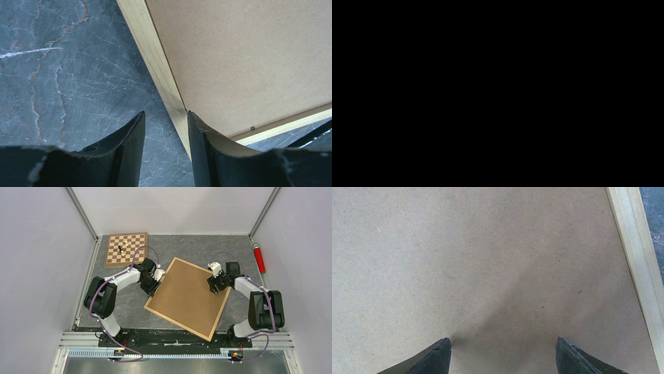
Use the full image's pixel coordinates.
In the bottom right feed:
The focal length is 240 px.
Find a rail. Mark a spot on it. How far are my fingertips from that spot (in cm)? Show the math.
Where the fingertips would meet: at (502, 343), depth ≈ 14.9 cm
Rail: at (639, 265), depth ≈ 15.1 cm
Ahead = object depth - fingertip depth = 15.1 - 14.9 = 0.2 cm
Right of the fingertips ≈ 8.7 cm
Down from the fingertips ≈ -4.9 cm
Distance = sqrt(ahead^2 + right^2 + down^2) = sqrt(0.2^2 + 8.7^2 + (-4.9)^2) = 10.0 cm
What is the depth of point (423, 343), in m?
0.163
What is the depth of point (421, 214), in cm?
14.3
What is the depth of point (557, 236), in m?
0.147
